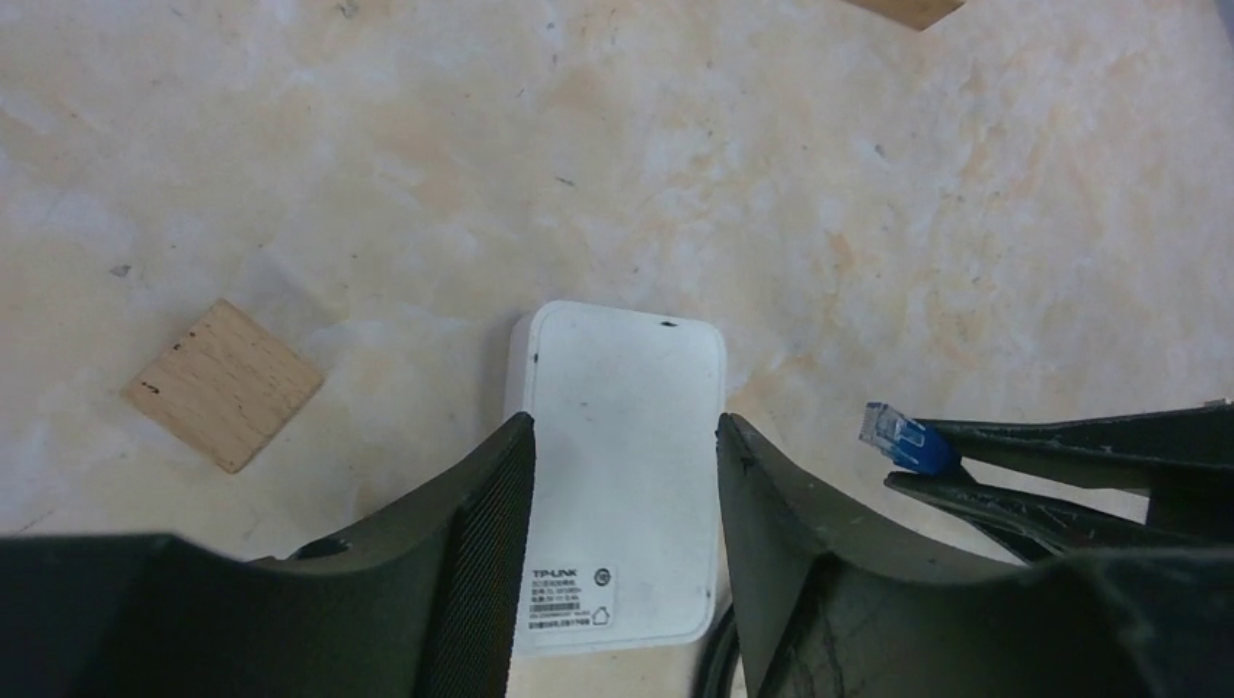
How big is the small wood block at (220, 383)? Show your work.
Actual size ≈ 2.9 cm
Endpoints: (177, 343), (275, 434)
Size in pixels = sqrt((275 - 177)^2 + (434 - 343)^2) = 134 px
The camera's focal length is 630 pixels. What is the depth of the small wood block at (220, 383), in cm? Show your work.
Depth = focal length * actual size / size in pixels = 630 * 2.9 / 134 = 13.6 cm
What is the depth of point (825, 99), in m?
0.275
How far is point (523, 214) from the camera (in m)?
0.210
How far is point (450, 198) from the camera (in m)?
0.200
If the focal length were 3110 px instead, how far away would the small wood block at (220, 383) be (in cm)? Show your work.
Depth = focal length * actual size / size in pixels = 3110 * 2.9 / 134 = 67.3 cm
